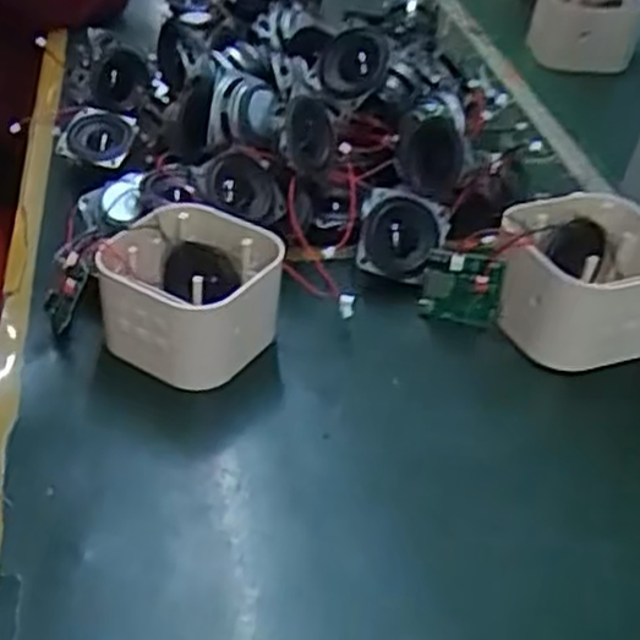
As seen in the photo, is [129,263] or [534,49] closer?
[129,263]

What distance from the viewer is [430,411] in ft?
1.599

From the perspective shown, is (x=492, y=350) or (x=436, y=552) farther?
(x=492, y=350)

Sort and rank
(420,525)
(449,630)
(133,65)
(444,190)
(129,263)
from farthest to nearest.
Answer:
(133,65) → (444,190) → (129,263) → (420,525) → (449,630)

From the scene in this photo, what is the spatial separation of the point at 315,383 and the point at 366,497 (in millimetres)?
81

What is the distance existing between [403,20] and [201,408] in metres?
0.544

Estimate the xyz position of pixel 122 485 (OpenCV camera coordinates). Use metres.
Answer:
(-0.098, 0.083, 0.422)

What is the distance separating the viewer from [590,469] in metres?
0.455

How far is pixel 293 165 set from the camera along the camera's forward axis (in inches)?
22.25

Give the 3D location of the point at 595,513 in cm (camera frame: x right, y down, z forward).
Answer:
(12.8, 9.3, 43.1)

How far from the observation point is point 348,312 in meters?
0.528

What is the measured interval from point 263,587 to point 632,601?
6.25 inches

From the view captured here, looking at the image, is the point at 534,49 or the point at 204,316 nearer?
the point at 204,316

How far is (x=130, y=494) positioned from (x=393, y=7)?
0.626m

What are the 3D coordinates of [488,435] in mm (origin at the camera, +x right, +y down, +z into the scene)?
(87, 62, 476)

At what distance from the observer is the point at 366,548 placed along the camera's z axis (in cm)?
40.5

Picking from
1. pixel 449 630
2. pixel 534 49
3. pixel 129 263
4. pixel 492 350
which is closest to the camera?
pixel 449 630

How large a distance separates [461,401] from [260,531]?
0.148m

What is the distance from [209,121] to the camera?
0.568 m

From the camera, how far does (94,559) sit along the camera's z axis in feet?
1.259

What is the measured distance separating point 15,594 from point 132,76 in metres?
0.432

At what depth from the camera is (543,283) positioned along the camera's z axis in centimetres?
50.6

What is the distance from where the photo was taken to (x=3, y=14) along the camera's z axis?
0.833 m
